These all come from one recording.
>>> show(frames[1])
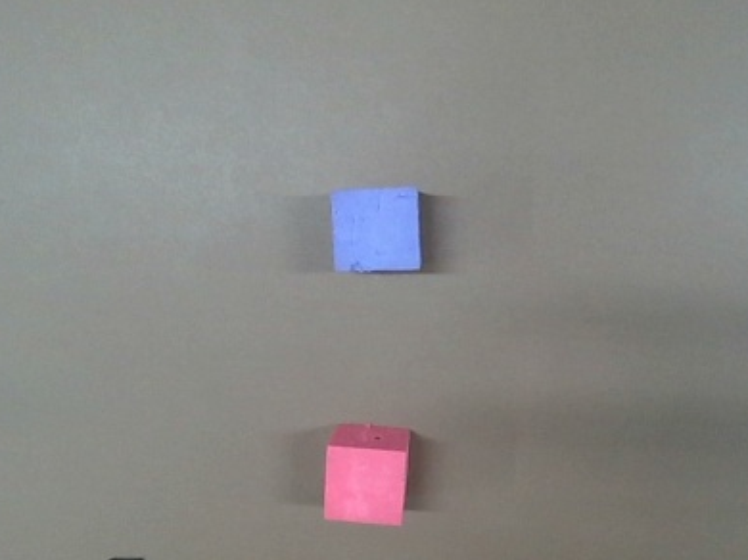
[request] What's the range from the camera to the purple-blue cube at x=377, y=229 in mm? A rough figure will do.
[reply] The camera is 532 mm from the purple-blue cube at x=377, y=229.
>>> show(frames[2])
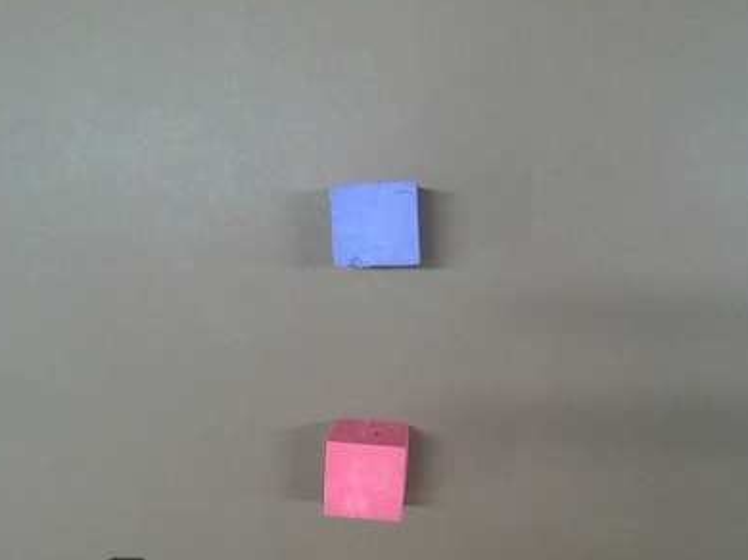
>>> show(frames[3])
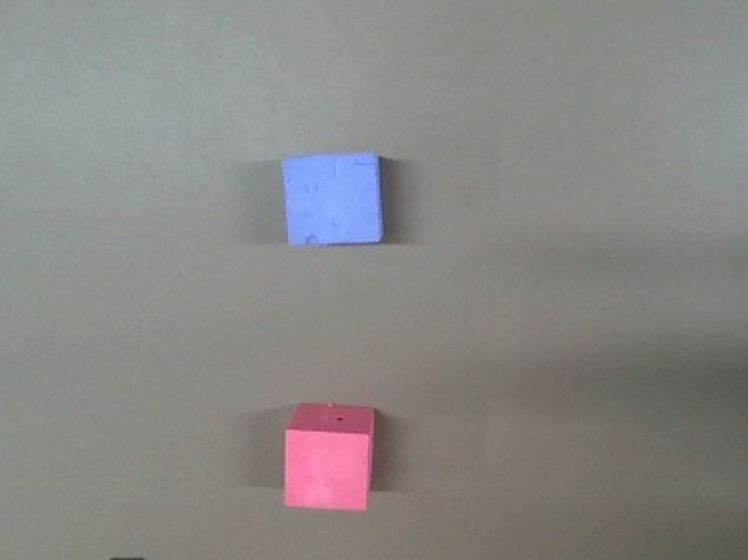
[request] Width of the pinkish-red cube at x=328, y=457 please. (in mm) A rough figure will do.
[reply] About 63 mm, judging by the image.
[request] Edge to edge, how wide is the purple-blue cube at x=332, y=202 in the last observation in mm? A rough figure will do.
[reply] Best guess: 63 mm.
